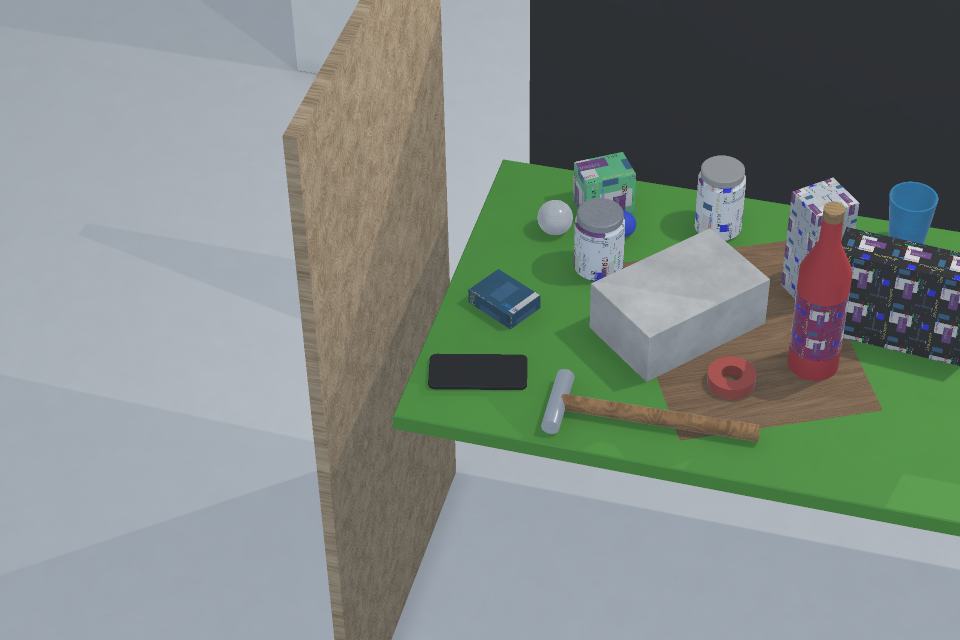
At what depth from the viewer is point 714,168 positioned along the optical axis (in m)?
3.118

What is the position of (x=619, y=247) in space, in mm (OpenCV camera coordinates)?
(217, -113, 3076)

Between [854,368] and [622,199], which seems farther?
[622,199]

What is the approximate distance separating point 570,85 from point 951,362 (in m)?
0.894

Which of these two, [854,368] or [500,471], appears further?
[500,471]

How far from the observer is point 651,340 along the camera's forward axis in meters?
2.890

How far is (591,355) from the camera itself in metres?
2.990

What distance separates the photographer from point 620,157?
321.3 centimetres

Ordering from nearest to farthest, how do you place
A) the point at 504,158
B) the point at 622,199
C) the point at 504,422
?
the point at 504,422 < the point at 622,199 < the point at 504,158

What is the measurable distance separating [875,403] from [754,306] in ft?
0.772

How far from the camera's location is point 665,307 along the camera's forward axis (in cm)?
293.0

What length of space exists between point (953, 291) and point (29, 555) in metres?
1.864

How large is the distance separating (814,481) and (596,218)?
1.791 ft

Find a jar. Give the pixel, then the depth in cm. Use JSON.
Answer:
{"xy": [599, 238], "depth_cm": 304.5}

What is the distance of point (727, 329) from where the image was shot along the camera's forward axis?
2.986 metres

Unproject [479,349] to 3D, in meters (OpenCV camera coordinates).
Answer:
(-0.001, 0.045, 3.004)

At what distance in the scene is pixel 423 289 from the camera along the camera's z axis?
133.84 inches

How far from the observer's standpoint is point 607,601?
368.2cm

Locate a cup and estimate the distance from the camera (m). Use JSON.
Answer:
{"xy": [911, 211], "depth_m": 3.061}
